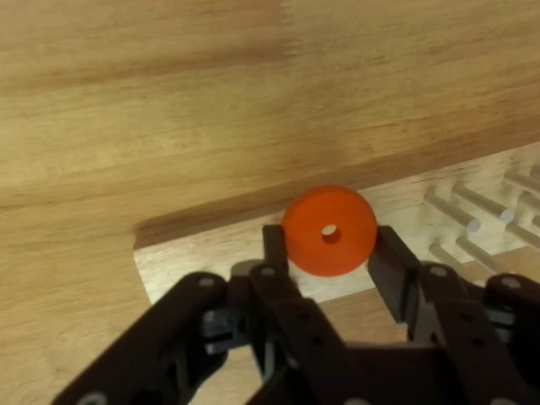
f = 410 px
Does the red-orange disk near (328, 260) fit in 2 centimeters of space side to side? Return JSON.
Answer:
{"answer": false}
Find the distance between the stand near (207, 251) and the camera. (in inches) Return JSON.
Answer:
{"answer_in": 7.6}
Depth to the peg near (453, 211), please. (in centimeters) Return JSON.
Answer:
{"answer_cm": 18.2}
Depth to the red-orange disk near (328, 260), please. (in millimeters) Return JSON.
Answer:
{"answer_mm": 155}
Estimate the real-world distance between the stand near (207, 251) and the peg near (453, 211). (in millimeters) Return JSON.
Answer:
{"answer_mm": 112}
